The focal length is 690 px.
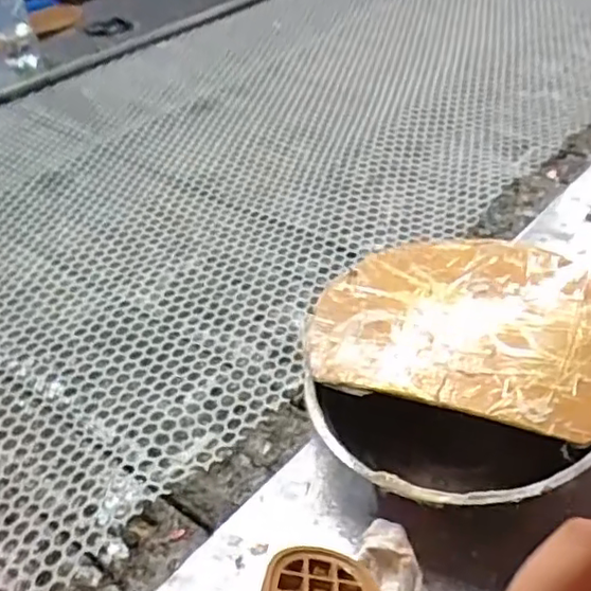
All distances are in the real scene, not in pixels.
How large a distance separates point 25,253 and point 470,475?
55.9 cm

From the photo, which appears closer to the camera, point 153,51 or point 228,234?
point 228,234

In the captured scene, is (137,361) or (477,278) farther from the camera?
(137,361)

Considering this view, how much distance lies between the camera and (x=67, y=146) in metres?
0.99

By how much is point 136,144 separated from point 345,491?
2.130 feet

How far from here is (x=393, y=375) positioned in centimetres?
46.9

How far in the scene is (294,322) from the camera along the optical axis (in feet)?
2.15

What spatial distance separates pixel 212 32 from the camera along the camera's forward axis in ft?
4.21

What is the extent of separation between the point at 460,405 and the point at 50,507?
317mm

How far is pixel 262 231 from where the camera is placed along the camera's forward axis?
2.603 ft

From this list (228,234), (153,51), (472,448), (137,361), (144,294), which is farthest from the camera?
(153,51)

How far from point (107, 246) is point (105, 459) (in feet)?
1.01

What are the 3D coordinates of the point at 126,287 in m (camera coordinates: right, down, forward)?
(-0.170, -0.005, 0.738)

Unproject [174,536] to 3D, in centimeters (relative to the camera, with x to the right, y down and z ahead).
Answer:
(-8.7, 17.7, 50.3)

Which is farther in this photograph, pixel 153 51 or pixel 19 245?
pixel 153 51

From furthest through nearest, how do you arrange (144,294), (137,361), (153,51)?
(153,51) > (144,294) > (137,361)

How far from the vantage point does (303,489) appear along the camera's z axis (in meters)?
0.49

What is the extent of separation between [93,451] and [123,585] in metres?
0.12

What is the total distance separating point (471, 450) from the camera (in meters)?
0.45

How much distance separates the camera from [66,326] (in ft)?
2.28

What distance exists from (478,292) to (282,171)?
440 millimetres

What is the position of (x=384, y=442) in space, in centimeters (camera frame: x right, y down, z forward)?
(6.5, 10.6, 48.0)

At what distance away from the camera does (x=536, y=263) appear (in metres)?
0.55
